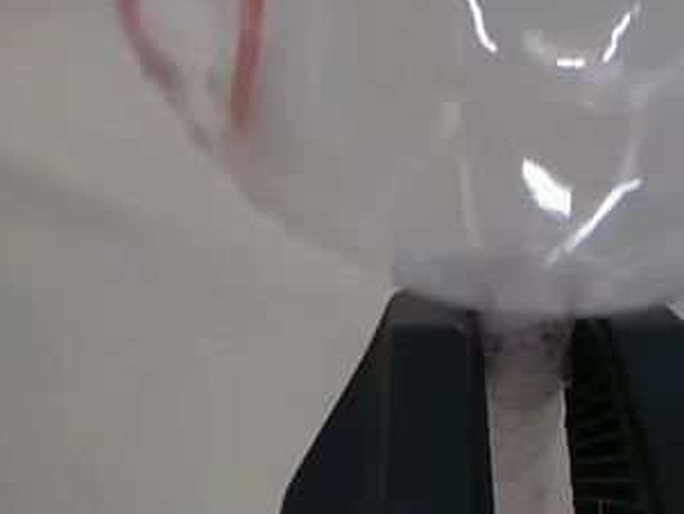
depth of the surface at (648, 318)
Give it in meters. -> 0.077 meters.
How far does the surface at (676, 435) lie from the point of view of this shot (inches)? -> 2.6 inches.
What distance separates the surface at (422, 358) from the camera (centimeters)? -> 7.3 centimeters.
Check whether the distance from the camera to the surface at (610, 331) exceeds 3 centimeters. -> Yes.
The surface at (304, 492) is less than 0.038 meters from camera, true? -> No.
